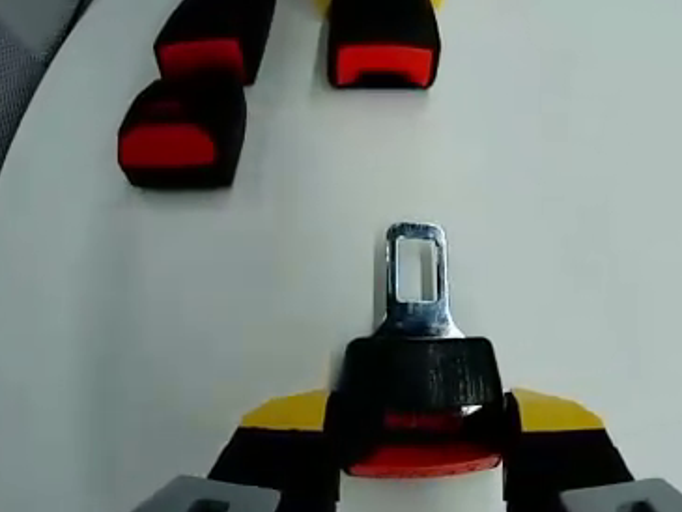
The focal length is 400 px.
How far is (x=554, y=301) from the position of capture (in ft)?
0.476

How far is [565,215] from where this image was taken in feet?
0.519

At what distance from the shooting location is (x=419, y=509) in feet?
0.396

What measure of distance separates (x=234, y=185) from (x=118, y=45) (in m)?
0.149

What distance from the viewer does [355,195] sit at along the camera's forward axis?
0.162 m

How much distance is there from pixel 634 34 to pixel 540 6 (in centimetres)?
8.7

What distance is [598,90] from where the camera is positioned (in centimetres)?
18.6

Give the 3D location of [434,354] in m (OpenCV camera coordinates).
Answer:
(0.030, 0.033, 0.125)

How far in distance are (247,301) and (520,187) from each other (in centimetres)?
12.6

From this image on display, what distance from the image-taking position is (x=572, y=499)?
0.171 ft

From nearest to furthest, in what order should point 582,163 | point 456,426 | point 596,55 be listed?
1. point 456,426
2. point 582,163
3. point 596,55

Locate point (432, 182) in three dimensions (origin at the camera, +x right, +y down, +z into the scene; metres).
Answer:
(0.039, -0.032, 0.164)

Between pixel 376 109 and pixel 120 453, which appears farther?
pixel 376 109

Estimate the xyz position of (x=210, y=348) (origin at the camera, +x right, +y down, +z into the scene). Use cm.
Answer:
(-5.0, 3.5, 14.2)

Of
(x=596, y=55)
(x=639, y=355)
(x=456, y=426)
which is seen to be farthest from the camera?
(x=596, y=55)

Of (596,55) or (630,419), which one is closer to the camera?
(630,419)

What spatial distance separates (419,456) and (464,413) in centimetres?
1.9

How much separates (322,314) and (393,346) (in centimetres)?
3.1

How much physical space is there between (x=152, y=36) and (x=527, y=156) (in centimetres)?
23.2

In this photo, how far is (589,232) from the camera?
15.5 cm

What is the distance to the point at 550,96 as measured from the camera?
18.2 cm

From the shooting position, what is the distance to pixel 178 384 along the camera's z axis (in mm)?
138

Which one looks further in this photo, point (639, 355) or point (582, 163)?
point (582, 163)
